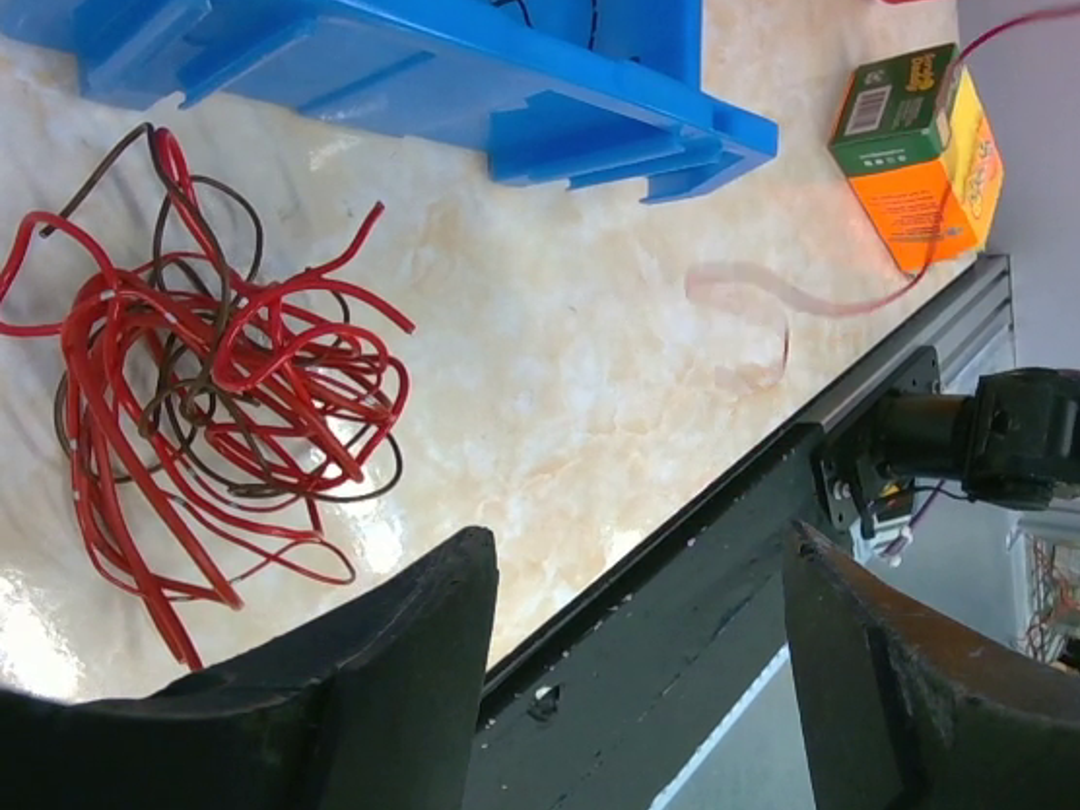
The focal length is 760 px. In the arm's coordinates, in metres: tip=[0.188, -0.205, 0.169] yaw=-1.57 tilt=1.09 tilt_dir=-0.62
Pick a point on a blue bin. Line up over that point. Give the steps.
Blue bin: pixel (364, 35)
Spot straight below the gripper: (332, 489)
Offset right in the image ~ -0.027 m, after correcting for the viewing angle (in raw pixels, the point is right of the landing spot)
Offset up in the image ~ 0.105 m
Image right, in the arm's axes = (cos(yaw), sin(yaw)) = (cos(-1.57), sin(-1.57)) = (0.001, -1.000)
Image up, in the arm's axes = (-sin(yaw), cos(yaw)) = (1.000, 0.001)
Move = offset right * image right + offset up * image up = -0.027 * (0.001, -1.000) + 0.105 * (1.000, 0.001) = (0.105, 0.027) m
New position = tip + move = (0.188, -0.205) + (0.105, 0.027) = (0.293, -0.178) m
Length of the move = sqrt(0.105**2 + 0.027**2) = 0.108 m
Lined up before the move (within 0.02 m)? 0.108 >= 0.02, so no
